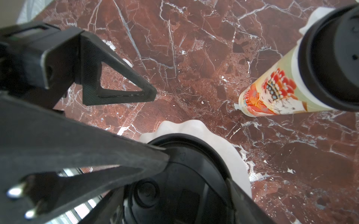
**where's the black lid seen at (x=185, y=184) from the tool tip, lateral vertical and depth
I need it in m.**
0.006 right; 0.009 up; 0.006 back

